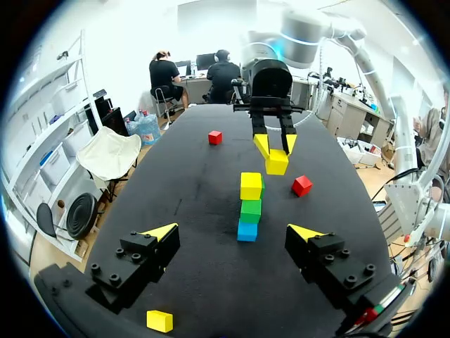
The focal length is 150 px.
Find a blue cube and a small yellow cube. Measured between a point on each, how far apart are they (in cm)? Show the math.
Blue cube: at (247, 230), depth ~ 21.9 cm
Small yellow cube: at (277, 162), depth ~ 22.2 cm
Gap in the image plane ~ 11.6 cm
Depth gap = 22.2 - 21.9 = 0.3 cm
Total distance = sqrt(gap in the image plane**2 + depth gap**2) = sqrt(11.6**2 + 0.3**2) = 11.6 cm
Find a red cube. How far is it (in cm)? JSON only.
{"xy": [302, 186], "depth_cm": 28.1}
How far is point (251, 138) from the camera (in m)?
0.475
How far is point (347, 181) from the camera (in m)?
0.325
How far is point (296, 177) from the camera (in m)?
0.343
